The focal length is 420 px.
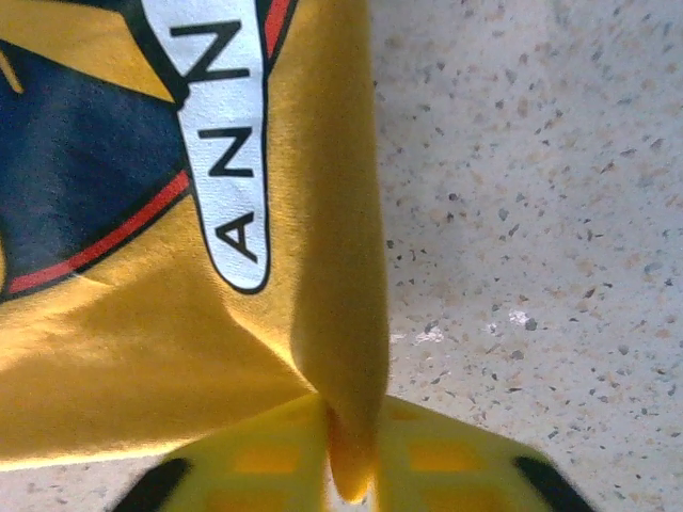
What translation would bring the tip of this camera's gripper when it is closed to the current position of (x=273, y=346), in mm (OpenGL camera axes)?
(-21, 11, -23)

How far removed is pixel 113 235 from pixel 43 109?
36mm

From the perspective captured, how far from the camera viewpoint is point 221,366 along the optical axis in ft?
0.392

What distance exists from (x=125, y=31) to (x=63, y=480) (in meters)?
0.149

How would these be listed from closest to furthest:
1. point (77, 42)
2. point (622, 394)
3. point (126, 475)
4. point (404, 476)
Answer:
point (404, 476) → point (77, 42) → point (622, 394) → point (126, 475)

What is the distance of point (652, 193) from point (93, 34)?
0.147 metres

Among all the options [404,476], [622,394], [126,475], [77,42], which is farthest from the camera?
[126,475]

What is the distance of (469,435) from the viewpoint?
0.071 metres

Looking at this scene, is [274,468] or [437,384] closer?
[274,468]

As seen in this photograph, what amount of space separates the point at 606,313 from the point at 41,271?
161mm

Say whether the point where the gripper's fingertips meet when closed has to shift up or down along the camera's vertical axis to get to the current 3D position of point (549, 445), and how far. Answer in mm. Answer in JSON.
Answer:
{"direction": "down", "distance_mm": 23}

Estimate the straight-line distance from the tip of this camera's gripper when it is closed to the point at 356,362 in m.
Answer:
0.013

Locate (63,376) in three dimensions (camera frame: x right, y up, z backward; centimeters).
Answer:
(-8.4, -3.5, -12.5)

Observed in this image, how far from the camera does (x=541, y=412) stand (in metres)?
0.126

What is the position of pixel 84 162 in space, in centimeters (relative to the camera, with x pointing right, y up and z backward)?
(-6.9, 2.6, -11.0)

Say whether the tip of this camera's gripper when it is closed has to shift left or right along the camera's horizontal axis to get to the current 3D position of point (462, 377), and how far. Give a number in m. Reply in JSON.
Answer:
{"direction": "right", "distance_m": 0.035}

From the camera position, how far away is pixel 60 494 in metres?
0.149

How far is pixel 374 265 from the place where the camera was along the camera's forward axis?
0.109m

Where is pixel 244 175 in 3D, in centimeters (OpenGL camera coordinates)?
(-2.5, 2.1, -10.5)

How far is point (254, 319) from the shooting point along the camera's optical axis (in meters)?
0.115

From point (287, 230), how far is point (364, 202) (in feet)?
0.069

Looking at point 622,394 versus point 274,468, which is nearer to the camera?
point 274,468

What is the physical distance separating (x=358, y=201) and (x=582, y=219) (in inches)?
2.37

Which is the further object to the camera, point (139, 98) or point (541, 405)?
point (541, 405)

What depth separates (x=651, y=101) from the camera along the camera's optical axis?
102 millimetres

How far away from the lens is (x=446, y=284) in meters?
0.118

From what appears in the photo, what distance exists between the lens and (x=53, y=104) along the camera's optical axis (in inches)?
4.21
